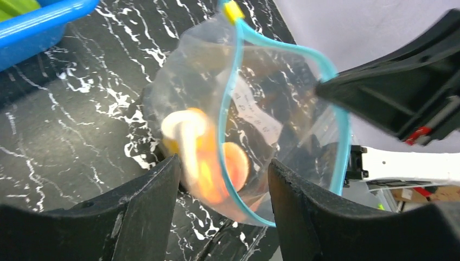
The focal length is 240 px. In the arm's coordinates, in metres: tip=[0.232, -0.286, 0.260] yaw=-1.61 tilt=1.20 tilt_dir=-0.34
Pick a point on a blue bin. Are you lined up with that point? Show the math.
Blue bin: pixel (31, 32)
Spot straight below the gripper: (124, 175)
Offset right in the picture ≈ -0.119 m
Offset up in the picture ≈ 0.117 m
Picture right, in the arm's axes = (cos(yaw), sin(yaw)) = (cos(-1.61), sin(-1.61)) = (-0.039, -0.999)
Picture up, in the arm's axes = (-sin(yaw), cos(yaw)) = (0.999, -0.039)
Move = offset right × picture right + offset up × picture up = -0.119 × (-0.039, -0.999) + 0.117 × (0.999, -0.039) = (0.122, 0.114) m
Target = tip + move = (0.232, -0.286) + (0.122, 0.114) = (0.354, -0.172) m
Distance to move = √(0.122² + 0.114²) = 0.167 m
Lined up (within 0.02 m)? 0.167 ≥ 0.02, so no
